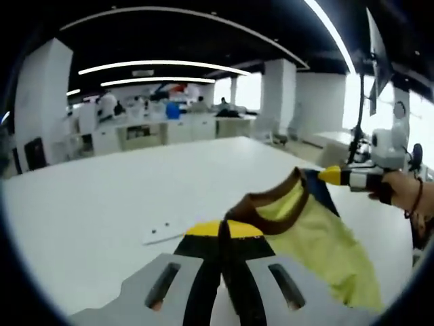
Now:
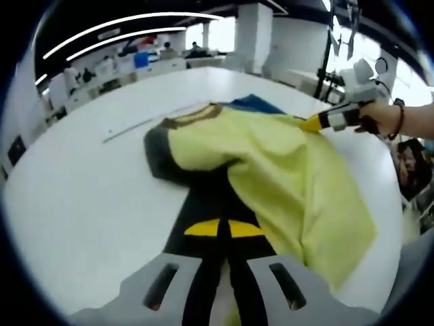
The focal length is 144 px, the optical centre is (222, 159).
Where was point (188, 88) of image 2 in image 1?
[232, 178]
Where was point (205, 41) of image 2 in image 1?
[232, 97]
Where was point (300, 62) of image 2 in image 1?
[324, 120]
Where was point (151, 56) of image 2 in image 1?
[181, 104]
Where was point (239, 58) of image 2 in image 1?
[267, 122]
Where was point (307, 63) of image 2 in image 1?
[330, 121]
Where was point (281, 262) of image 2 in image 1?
on the gripper
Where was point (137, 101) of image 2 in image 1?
[176, 186]
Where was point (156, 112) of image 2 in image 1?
[204, 218]
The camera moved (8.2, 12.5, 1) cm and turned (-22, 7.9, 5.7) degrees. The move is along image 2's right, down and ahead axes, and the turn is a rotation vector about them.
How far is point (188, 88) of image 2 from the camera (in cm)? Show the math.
In image 1: (232, 178)
Lens distortion: too large to triangulate
Depth by eye ~ 44.5 cm
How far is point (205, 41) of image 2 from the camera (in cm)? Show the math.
In image 1: (232, 97)
Lens distortion: too large to triangulate
Depth by eye ~ 416.7 cm
